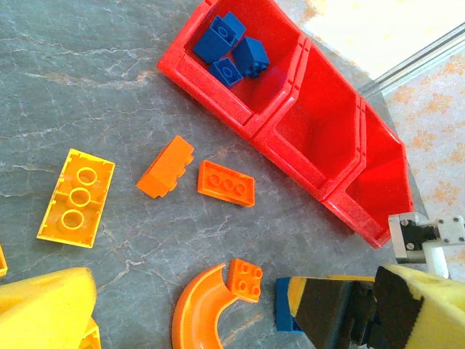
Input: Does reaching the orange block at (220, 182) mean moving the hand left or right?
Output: Left.
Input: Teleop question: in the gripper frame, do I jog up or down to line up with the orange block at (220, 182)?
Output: Down.
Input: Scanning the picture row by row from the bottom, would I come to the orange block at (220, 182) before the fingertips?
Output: No.
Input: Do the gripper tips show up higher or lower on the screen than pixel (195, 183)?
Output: Lower.
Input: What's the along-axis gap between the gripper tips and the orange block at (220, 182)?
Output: 183 mm.
